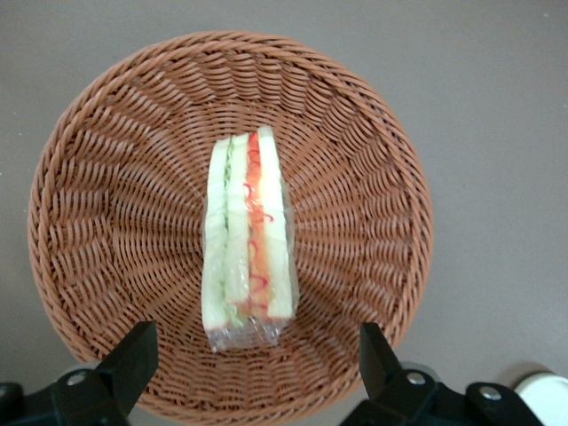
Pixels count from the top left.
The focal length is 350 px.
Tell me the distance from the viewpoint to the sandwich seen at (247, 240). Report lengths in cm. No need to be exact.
20 cm

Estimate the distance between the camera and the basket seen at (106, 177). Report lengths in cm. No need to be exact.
28 cm

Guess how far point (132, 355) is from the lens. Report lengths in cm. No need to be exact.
12 cm

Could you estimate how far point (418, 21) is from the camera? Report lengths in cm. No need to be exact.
29 cm

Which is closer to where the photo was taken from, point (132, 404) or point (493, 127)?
Point (132, 404)

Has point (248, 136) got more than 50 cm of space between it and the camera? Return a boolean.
False

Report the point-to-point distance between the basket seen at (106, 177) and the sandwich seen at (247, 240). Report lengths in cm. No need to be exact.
15 cm

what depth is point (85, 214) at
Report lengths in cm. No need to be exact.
27 cm

